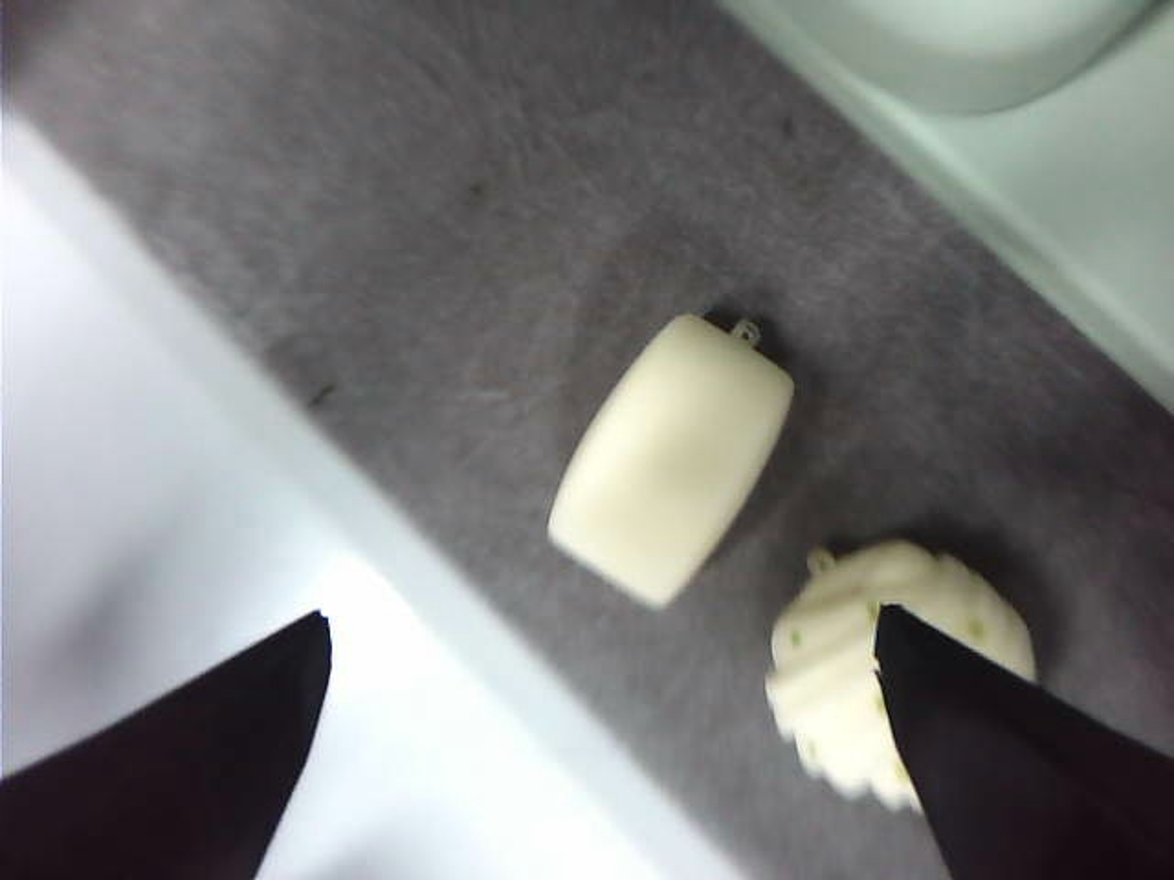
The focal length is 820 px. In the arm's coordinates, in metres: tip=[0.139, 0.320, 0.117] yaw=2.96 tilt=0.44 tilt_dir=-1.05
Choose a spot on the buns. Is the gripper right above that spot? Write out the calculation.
Buns: pixel (674, 461)
Spot straight below the gripper: (680, 565)
Error right in the picture ~ -0.001 m
Error up in the picture ~ 0.022 m
Picture right, in the arm's axes = (cos(yaw), sin(yaw)) = (cos(2.96), sin(2.96)) = (-0.984, 0.181)
Picture up, in the arm's axes = (-sin(yaw), cos(yaw)) = (-0.181, -0.984)
Move = error right * picture right + error up * picture up = -0.001 * (-0.984, 0.181) + 0.022 * (-0.181, -0.984) = (-0.003, -0.022) m
New position = tip + move = (0.139, 0.320) + (-0.003, -0.022) = (0.136, 0.298) m
Distance to move = sqrt((-0.003)**2 + (-0.022)**2) = 0.022 m
Lined up (within 0.02 m)? 0.022 >= 0.02, so no
